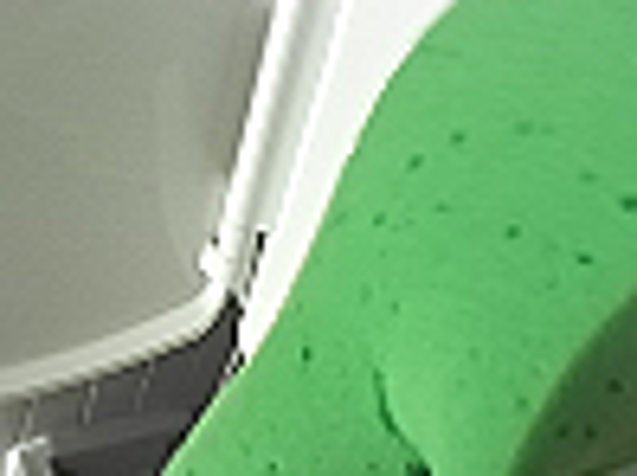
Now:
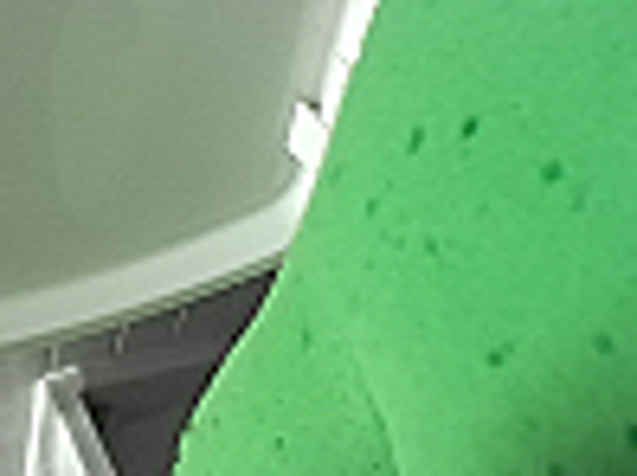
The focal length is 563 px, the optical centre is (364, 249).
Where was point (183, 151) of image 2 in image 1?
[132, 279]
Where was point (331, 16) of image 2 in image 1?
[215, 204]
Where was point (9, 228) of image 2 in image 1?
[30, 328]
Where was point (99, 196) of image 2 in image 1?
[83, 307]
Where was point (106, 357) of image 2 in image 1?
[74, 427]
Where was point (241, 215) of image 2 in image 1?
[169, 314]
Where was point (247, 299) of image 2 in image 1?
[201, 371]
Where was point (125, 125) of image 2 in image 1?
[99, 268]
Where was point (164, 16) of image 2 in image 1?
[121, 212]
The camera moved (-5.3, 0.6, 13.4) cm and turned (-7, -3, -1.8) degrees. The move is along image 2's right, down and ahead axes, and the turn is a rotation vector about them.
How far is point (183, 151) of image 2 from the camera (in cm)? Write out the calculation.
Match in image 1: (132, 279)
Lens distortion: small
Without the rotation = (132, 279) rotated by (7, 3, 1.8) degrees = (166, 203)
Parallax in y = 203 − 151 = 52 px
Pixels from centre = 203 − 249 = -46 px
Depth = (focal length × move down − pixels from centre × move ahead) ÷ parallax = (563 × 0.6 − (-46) × 13.4) ÷ 52 = (337.8 − (-616.4)) ÷ 52 = 954.2 ÷ 52 = 18.4 cm
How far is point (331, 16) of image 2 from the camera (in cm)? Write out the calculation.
Match in image 1: (215, 204)
Lens distortion: small
Without the rotation = (215, 204) rotated by (7, 3, 1.8) degrees = (246, 130)
Parallax in y = 130 − 16 = 114 px
Pixels from centre = 130 − 249 = -119 px
Depth = (focal length × move down − pixels from centre × move ahead) ÷ parallax = (563 × 0.6 − (-119) × 13.4) ÷ 114 = (337.8 − (-1594.6)) ÷ 114 = 1932.4 ÷ 114 = 17.0 cm
